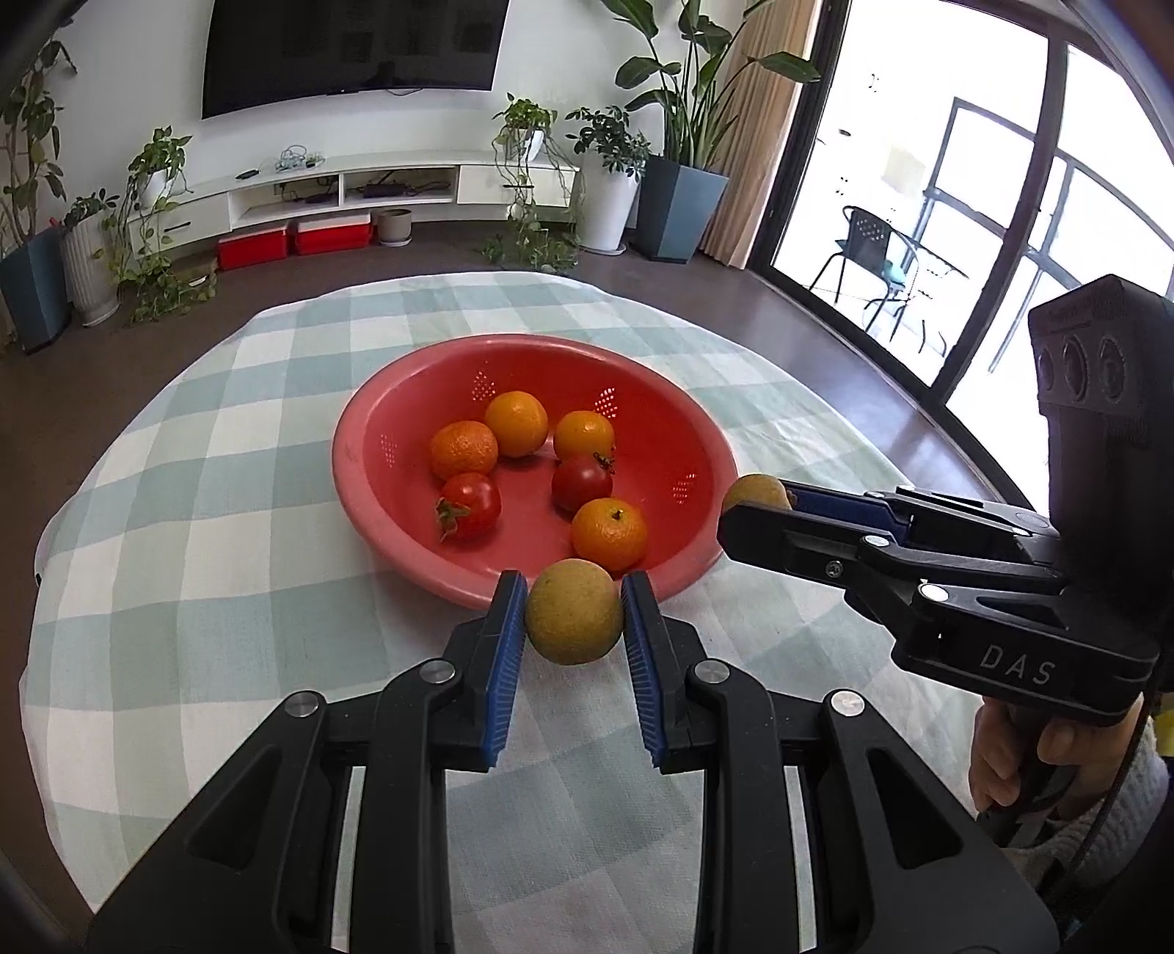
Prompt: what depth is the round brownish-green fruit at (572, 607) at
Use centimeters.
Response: 10.6 centimeters.

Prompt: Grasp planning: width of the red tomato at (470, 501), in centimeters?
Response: 3.2 centimeters.

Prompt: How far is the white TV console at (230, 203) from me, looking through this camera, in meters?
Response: 1.181 meters.

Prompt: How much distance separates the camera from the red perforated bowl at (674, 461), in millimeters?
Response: 253 millimeters.

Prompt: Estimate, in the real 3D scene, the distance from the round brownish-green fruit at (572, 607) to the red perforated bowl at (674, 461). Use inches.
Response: 6.4 inches.

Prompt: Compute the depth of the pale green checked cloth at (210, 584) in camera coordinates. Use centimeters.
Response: 16.8 centimeters.

